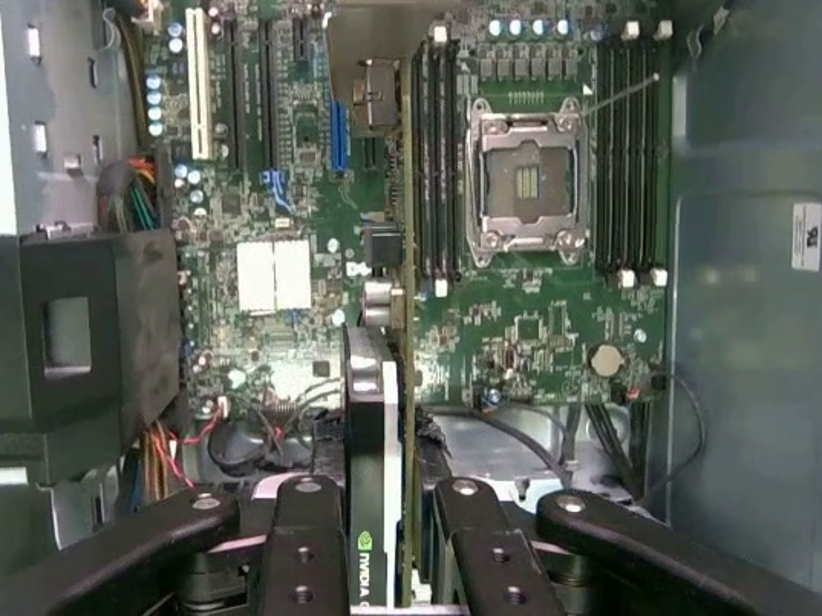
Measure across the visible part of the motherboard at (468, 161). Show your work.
Real span ~ 30.4 cm
Opposite edges: (174, 176), (668, 152)
Span in pixels = sqrt((668 - 174)**2 + (176 - 152)**2) = 495 px
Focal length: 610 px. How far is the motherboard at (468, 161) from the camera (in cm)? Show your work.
Distance from the camera = focal length * real span / span in pixels = 610 * 30.4 / 495 = 37.5 cm
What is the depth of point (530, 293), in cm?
38.0
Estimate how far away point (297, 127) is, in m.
0.366
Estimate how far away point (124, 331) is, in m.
0.267
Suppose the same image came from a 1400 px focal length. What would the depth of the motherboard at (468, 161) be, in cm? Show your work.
Distance from the camera = focal length * real span / span in pixels = 1400 * 30.4 / 495 = 86.0 cm
